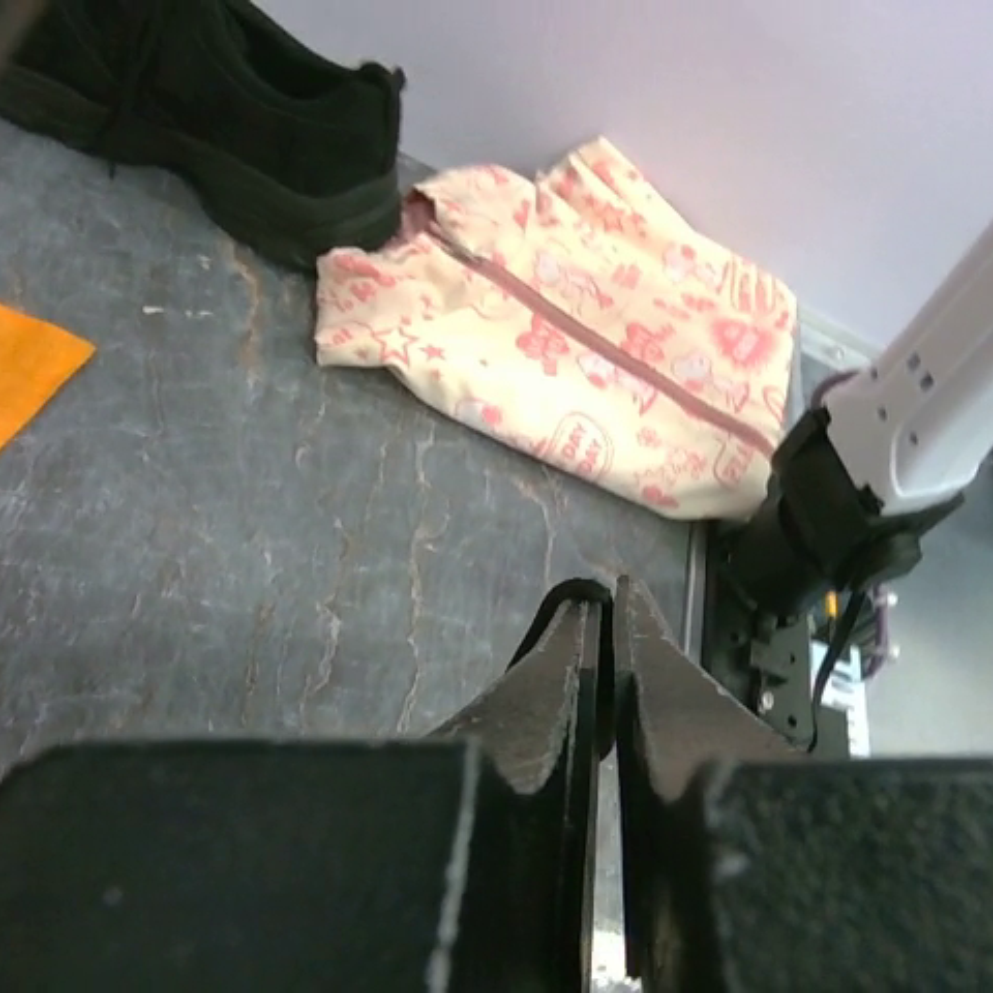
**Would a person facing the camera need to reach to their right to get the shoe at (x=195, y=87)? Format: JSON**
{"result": "yes"}

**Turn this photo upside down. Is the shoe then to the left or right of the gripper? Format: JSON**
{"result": "right"}

